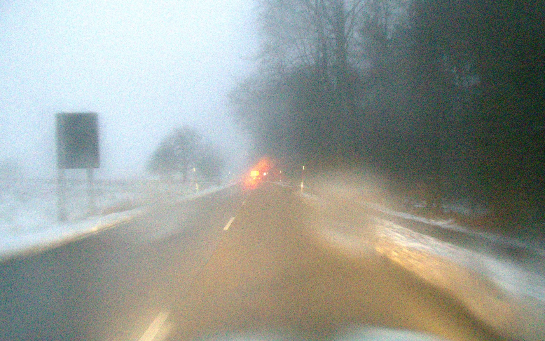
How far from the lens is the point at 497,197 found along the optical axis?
14.0m

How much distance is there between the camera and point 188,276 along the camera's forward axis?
23.9ft

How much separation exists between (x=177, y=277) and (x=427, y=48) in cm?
886

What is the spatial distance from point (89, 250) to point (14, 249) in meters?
1.36

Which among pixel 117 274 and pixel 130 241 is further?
pixel 130 241

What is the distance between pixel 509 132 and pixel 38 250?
12.7 metres

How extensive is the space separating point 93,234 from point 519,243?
35.1 feet

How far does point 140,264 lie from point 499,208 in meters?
10.3

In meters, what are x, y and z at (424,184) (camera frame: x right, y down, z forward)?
(9.69, 0.84, 30.03)

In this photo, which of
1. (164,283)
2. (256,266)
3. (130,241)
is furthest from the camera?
(130,241)

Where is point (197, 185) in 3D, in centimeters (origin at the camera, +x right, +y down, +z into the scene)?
(-636, 121, 4010)

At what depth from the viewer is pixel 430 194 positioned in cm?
2959

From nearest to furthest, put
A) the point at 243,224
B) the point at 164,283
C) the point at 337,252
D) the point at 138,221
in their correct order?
the point at 164,283
the point at 337,252
the point at 243,224
the point at 138,221

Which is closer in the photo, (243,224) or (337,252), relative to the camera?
(337,252)

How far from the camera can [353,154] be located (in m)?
36.3

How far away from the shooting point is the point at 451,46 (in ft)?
38.1

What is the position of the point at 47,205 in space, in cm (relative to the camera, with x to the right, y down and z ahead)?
(-1051, 155, 2206)

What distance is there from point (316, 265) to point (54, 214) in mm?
13174

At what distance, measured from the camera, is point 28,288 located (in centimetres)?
655

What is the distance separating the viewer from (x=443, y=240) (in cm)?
1101

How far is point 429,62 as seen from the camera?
12.8 meters

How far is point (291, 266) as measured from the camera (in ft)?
26.6
